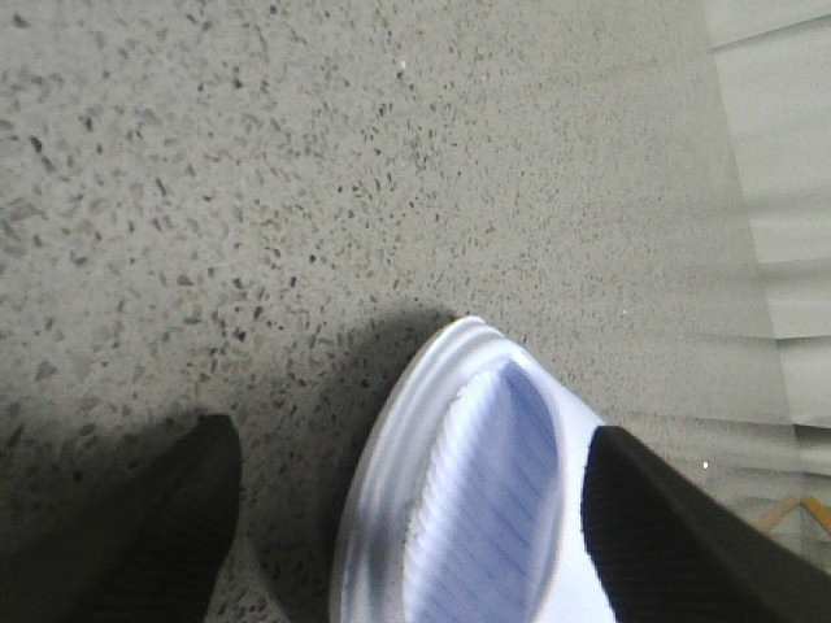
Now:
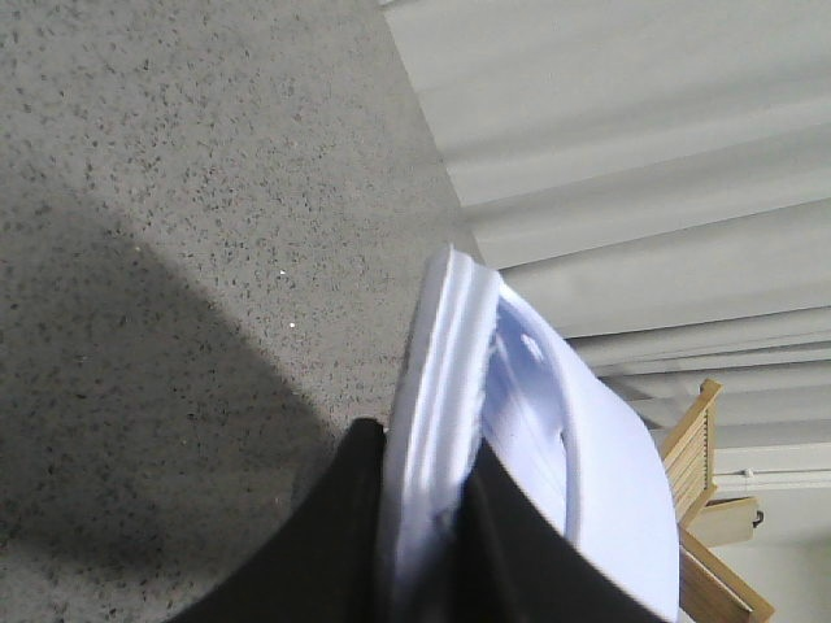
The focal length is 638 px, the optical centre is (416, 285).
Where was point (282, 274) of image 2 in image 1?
[627, 313]
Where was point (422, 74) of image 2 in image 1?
[747, 120]
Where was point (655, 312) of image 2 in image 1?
out of view
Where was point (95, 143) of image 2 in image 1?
[523, 173]
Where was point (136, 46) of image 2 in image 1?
[555, 87]
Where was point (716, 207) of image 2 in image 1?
out of view
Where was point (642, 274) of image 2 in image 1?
out of view
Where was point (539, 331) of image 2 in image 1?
moved
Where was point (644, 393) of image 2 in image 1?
out of view
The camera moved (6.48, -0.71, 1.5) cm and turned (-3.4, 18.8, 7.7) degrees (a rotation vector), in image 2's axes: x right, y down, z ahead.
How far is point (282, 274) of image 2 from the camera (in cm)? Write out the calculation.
In image 1: (627, 313)
Lens distortion: small
Without the rotation = (627, 313) rotated by (3.4, -18.8, -7.7) degrees = (410, 261)
Shift in x = 410 - 282 = 128 px
Pixels from centre = 410 - 416 = -6 px
Depth = (focal length * move right - pixels from centre * move ahead) / shift = (638 * 6.48 - (-6) * 1.5) / 128 = (4134.24 - (-9)) / 128 = 4143.24 / 128 = 32.4 cm
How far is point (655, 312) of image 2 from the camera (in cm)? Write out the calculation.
In image 1: out of view, so can't triangulate
Depth ~ 90.9 cm
